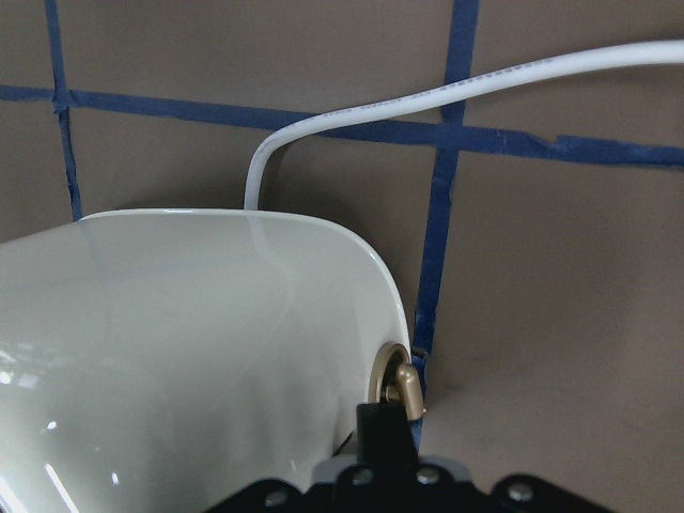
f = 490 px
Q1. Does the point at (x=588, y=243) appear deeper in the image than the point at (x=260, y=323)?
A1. yep

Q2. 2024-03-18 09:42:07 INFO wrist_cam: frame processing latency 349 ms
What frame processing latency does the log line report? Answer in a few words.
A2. 349 ms

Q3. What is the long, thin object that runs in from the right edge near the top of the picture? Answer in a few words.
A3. A white cable or tube

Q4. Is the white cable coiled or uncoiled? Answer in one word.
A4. Uncoiled

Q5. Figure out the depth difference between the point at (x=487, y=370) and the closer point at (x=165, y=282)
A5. Approximately 0.069 m.

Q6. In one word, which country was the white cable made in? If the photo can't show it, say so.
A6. Unknown

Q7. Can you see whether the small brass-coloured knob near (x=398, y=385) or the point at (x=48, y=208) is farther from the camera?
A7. The point at (x=48, y=208).

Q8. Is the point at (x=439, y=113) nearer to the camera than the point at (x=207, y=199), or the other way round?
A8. Looks like the point at (x=439, y=113).

